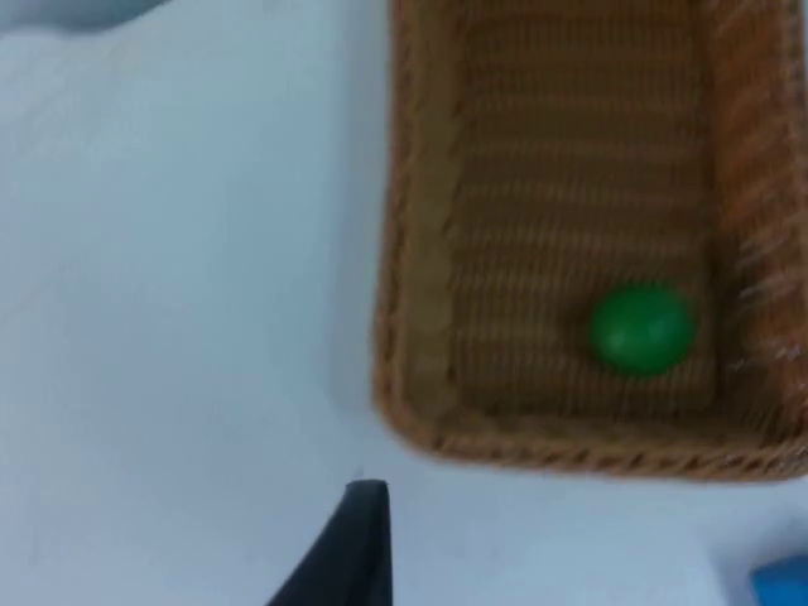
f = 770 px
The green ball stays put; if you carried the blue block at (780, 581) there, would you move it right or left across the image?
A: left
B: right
A
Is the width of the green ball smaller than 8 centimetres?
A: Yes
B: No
A
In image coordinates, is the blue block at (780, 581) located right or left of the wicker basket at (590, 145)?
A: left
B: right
B
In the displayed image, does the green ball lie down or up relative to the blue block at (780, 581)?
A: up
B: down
A
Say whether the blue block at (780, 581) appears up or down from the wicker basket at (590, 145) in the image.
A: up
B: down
B
